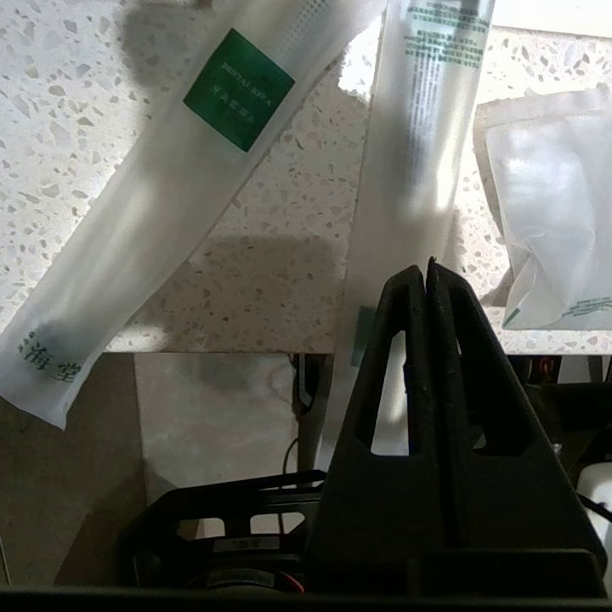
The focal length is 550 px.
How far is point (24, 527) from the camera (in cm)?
69.9
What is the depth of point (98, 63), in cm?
17.9
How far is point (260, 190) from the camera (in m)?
0.201
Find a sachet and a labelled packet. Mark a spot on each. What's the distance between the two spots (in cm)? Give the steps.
Sachet: pixel (565, 213), depth ≈ 19.6 cm
Labelled packet: pixel (175, 196), depth ≈ 18.2 cm
Gap in the image plane ≈ 13.4 cm
Depth gap = 19.6 - 18.2 = 1.4 cm
Straight-line distance = √(gap in the image plane² + depth gap²) = √(13.4² + 1.4²) = 13.5 cm
